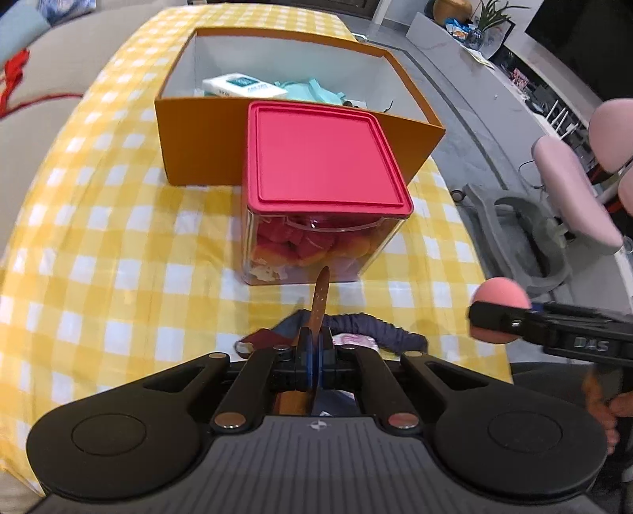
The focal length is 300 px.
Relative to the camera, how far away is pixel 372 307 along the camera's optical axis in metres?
0.288

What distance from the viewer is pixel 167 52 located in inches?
16.89

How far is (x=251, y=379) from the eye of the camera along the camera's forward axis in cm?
7.7

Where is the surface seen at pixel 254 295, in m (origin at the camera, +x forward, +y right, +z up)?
(0.264, -0.057, -0.029)

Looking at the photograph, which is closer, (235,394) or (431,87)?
(235,394)

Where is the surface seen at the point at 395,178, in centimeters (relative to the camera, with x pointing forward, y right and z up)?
(21.2, 5.9, 6.4)

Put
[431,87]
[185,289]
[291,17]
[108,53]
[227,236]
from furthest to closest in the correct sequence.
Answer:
[431,87]
[291,17]
[108,53]
[227,236]
[185,289]

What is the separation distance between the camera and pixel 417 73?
5.068 feet

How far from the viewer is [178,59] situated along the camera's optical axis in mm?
242

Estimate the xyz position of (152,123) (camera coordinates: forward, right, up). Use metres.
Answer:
(0.330, -0.229, 0.195)

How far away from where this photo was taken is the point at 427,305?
305 mm

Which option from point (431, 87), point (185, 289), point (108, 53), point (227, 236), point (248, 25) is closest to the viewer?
point (185, 289)

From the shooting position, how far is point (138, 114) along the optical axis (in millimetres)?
334

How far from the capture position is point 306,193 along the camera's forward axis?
0.614ft

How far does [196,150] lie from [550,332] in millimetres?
317

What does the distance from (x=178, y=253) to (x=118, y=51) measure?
0.583 metres

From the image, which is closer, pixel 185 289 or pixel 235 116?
pixel 235 116

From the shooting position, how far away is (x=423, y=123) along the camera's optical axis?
0.861 feet

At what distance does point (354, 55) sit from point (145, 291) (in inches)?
16.65

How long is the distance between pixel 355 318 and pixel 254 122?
18.9 centimetres

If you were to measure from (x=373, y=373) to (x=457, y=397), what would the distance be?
26 mm

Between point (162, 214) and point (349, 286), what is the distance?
0.208m

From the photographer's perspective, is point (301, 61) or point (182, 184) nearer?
point (182, 184)
